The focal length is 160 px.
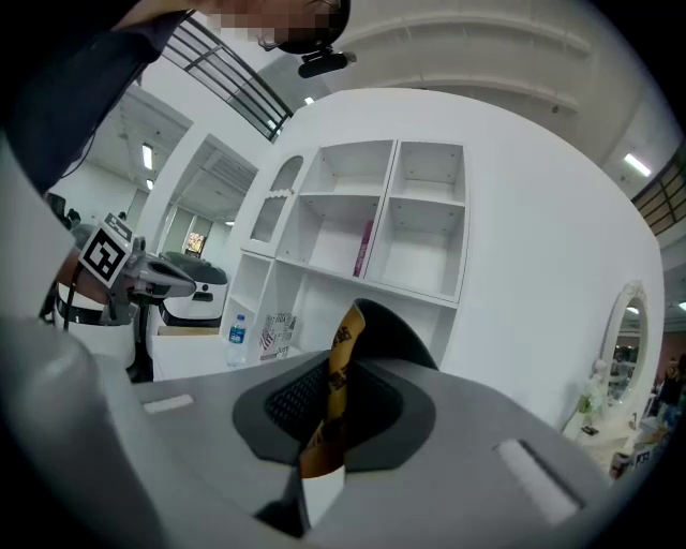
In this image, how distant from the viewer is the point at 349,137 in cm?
109.1

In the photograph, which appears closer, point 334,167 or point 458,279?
point 458,279

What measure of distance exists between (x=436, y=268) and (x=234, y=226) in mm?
1998

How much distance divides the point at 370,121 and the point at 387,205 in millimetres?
1124

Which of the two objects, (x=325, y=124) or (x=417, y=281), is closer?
(x=417, y=281)

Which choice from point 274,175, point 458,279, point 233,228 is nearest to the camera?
point 458,279

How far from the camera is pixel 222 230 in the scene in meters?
4.981

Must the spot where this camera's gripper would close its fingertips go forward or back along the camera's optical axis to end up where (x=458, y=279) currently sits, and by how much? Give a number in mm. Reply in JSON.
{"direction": "forward", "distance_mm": 309}

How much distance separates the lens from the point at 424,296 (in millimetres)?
437

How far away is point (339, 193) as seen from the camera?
629mm

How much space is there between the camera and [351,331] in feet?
0.314

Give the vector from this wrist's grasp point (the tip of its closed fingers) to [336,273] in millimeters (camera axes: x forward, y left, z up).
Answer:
(453, 18, 45)

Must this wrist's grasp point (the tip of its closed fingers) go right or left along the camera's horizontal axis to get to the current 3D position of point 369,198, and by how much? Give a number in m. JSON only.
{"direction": "right", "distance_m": 0.108}

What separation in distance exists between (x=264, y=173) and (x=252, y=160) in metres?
0.348

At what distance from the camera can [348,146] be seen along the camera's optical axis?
0.697m

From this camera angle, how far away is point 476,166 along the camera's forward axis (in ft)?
2.117

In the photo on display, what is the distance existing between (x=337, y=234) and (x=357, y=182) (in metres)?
0.348

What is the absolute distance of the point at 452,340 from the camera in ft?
1.277

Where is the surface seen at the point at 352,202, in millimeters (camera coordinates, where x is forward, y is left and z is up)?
(656, -37, 295)

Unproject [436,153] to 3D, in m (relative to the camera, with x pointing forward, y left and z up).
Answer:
(0.569, -0.416, 0.525)

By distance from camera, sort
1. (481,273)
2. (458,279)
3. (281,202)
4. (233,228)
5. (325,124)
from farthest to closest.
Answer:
(233,228) → (325,124) → (281,202) → (481,273) → (458,279)

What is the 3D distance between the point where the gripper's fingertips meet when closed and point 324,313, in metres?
0.789

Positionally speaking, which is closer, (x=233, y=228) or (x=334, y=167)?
(x=334, y=167)

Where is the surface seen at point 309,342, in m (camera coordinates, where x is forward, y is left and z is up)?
(0.866, 0.193, -0.402)

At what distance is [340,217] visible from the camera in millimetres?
832

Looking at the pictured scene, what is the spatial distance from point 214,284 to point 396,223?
4.427 ft

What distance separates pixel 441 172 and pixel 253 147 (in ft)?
7.134
